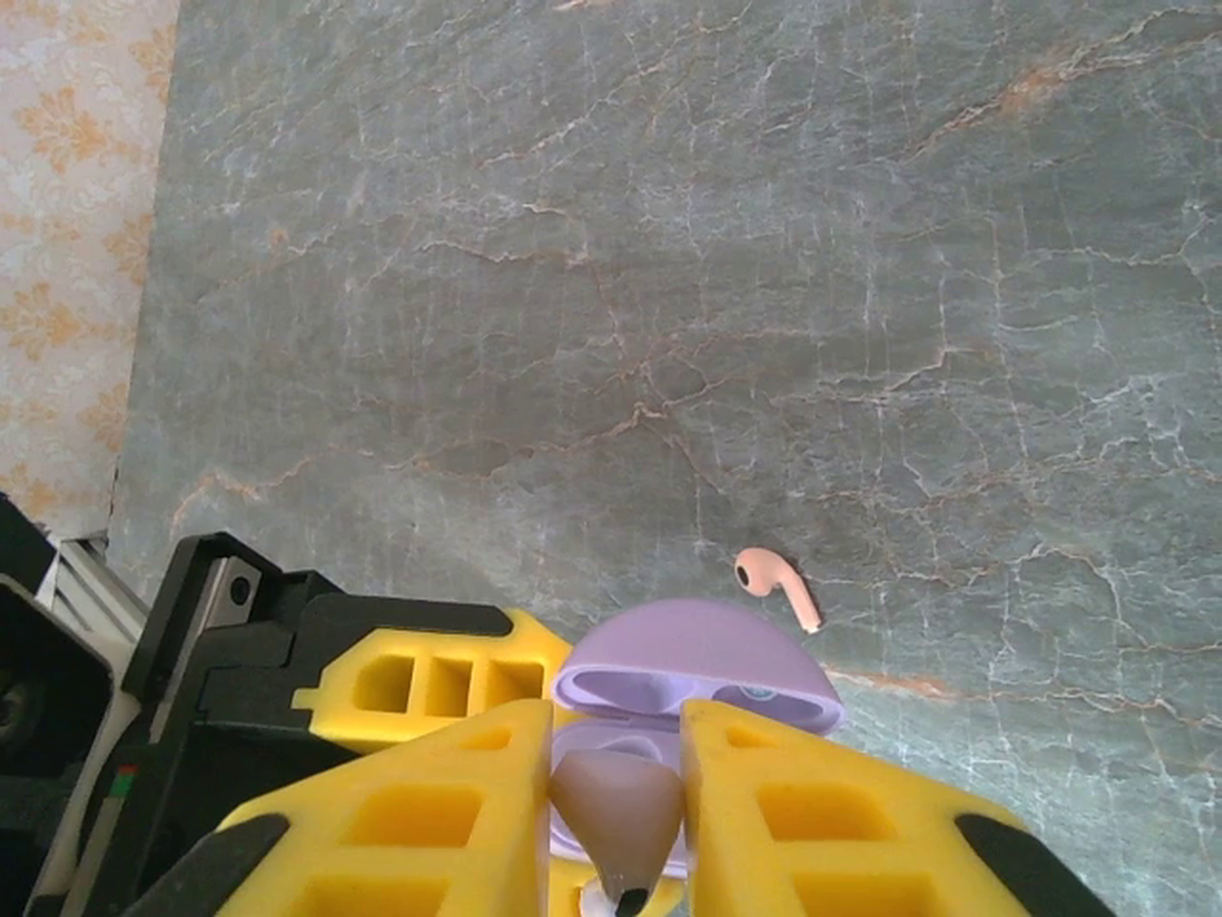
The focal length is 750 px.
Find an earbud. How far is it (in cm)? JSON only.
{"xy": [760, 568], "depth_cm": 23.3}
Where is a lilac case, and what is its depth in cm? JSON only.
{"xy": [663, 654], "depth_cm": 11.5}
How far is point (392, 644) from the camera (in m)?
0.138
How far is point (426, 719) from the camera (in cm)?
12.9
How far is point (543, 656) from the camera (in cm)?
13.8
